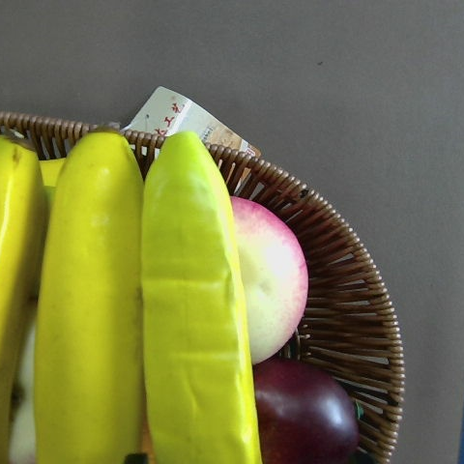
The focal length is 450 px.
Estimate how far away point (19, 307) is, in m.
0.16
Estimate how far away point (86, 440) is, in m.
0.14
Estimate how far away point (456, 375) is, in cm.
25.9
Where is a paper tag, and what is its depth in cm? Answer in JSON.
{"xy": [169, 113], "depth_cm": 25.7}
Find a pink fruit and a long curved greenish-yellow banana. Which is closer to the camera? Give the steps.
Pink fruit: at (273, 261), depth ≈ 18.2 cm
Long curved greenish-yellow banana: at (201, 410), depth ≈ 13.3 cm
Depths: 13.3 < 18.2
Answer: long curved greenish-yellow banana
